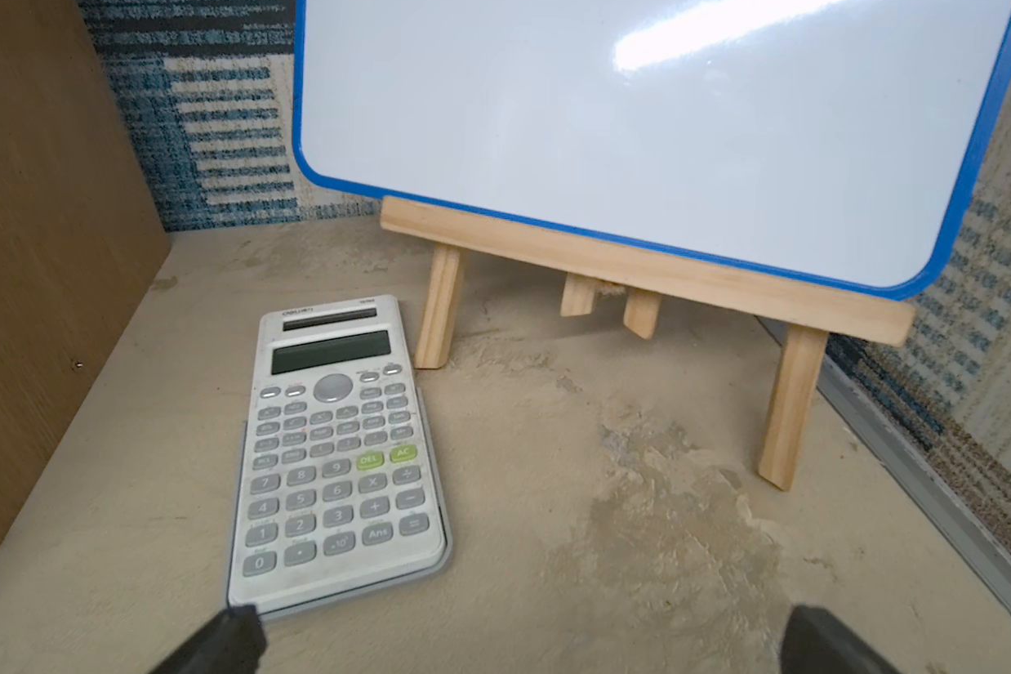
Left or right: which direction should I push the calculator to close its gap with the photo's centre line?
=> right
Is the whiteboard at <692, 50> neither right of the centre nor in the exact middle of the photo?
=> no
